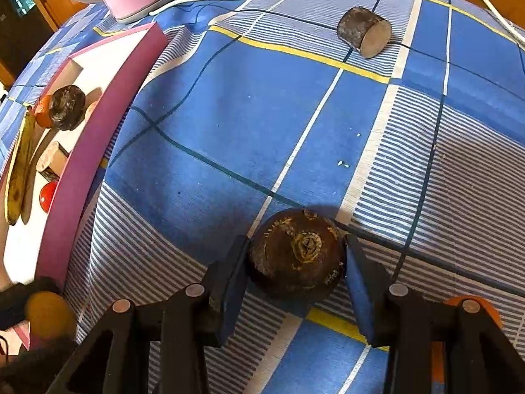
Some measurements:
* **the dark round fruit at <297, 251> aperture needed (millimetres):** 42
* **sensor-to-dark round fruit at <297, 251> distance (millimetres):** 101
